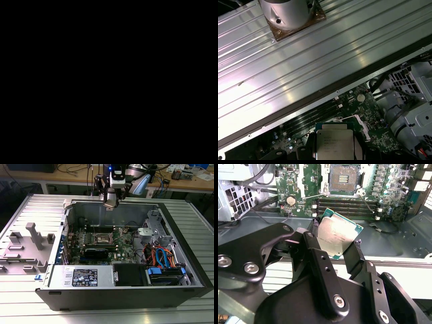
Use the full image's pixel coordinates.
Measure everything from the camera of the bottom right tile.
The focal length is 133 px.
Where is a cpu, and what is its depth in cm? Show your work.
Pixel: (334, 236)
Edges: (318, 225), (350, 243)
Apparent size = √((350 - 318)² + (243 - 225)²) = 37 px
Actual size ≈ 4.3 cm
Depth = focal length · actual size / apparent size = 133 · 4.3 / 37 = 15.5 cm
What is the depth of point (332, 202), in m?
0.30
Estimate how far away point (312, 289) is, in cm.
7.1
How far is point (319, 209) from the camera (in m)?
0.31
